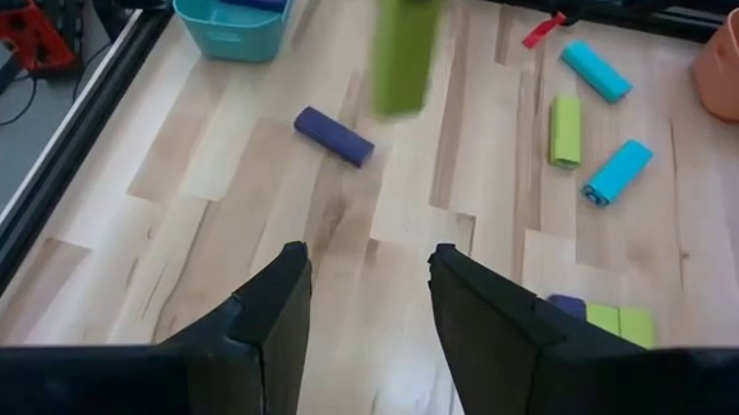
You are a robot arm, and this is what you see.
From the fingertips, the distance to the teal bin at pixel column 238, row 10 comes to 43.6 cm.
